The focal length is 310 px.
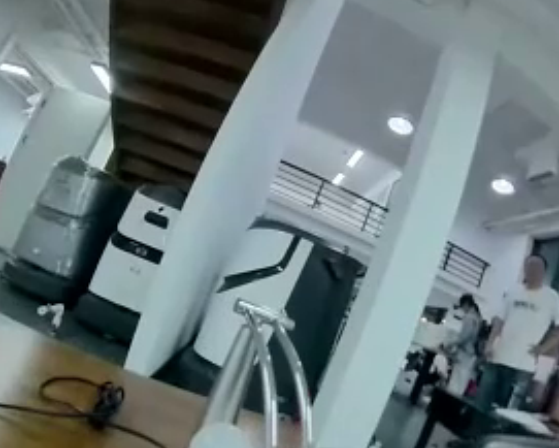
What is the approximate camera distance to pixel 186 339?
1916 millimetres

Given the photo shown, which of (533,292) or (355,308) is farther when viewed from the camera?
(533,292)

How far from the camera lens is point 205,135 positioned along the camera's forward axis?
8.973 feet

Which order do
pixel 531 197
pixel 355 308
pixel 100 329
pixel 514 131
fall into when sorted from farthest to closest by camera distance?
pixel 531 197
pixel 514 131
pixel 100 329
pixel 355 308

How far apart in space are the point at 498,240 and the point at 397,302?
7.088 m

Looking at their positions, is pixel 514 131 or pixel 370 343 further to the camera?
pixel 514 131

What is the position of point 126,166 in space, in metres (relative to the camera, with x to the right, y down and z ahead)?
(-1.521, -0.620, 3.046)

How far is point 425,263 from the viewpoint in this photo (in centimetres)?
112.1

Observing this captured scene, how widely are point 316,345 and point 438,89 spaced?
1403mm

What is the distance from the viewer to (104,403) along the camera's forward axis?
0.364 metres

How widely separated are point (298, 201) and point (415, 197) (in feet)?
17.565

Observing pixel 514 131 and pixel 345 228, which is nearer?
pixel 514 131

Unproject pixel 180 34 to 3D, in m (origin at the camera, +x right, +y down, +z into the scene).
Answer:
(-0.707, -1.388, 2.143)

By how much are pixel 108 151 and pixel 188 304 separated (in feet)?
7.395

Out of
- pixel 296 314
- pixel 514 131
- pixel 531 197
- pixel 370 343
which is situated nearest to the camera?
pixel 370 343

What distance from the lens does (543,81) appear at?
4.632ft

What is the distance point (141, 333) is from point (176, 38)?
6.646 ft

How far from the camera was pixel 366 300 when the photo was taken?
1.178 m

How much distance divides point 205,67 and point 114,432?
244.1 centimetres

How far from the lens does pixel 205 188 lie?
4.408ft

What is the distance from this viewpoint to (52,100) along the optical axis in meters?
3.153

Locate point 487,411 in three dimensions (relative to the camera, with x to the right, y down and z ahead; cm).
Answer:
(79.9, 68.0, 88.6)

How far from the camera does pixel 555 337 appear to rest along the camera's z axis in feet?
5.708
